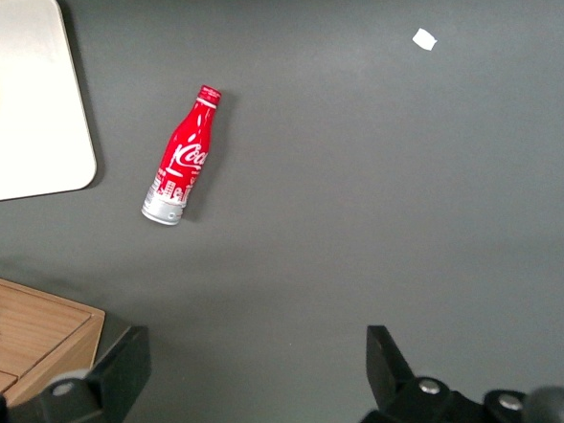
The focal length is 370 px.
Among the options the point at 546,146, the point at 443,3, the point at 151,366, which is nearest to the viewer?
the point at 443,3

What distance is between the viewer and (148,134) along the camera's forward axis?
507 millimetres

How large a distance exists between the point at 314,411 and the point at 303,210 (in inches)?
13.06

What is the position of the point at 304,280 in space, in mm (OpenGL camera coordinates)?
(32, -103, -549)

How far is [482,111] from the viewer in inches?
19.67

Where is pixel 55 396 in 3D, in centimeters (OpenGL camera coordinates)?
(-5.7, -4.7, -9.2)

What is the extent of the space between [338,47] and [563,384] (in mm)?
616

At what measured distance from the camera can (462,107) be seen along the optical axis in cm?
49.9

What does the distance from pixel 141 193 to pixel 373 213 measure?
33.3 centimetres

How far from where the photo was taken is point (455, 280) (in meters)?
0.548

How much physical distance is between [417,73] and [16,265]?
641mm

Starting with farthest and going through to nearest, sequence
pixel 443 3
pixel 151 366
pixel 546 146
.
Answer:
pixel 151 366
pixel 546 146
pixel 443 3

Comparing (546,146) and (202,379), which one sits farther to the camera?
(202,379)

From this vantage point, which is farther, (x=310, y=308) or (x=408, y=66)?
(x=310, y=308)

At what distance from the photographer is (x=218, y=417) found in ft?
1.957

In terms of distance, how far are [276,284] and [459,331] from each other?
289 mm

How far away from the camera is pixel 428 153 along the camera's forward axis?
51.1 cm

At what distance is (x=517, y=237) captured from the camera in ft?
1.755

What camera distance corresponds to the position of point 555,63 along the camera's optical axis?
0.488m

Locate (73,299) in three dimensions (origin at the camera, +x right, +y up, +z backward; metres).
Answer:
(-0.319, -0.134, -0.557)

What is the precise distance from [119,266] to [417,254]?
44.1cm

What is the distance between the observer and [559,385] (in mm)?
582

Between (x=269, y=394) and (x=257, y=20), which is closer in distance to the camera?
(x=257, y=20)
